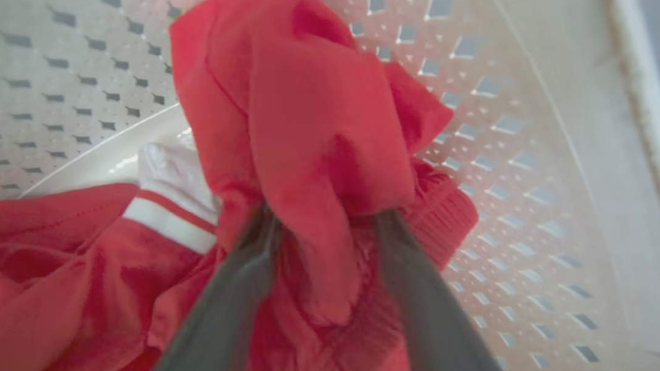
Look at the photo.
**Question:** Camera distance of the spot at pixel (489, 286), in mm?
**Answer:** Roughly 153 mm

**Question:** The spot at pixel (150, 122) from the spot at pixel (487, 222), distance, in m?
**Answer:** Roughly 0.167 m

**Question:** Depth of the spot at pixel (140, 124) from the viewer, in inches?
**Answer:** Roughly 5.8 in

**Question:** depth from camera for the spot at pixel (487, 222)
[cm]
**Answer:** Roughly 13.6 cm

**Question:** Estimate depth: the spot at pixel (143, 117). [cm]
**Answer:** Roughly 14.4 cm

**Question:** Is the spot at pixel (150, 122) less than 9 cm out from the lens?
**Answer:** No

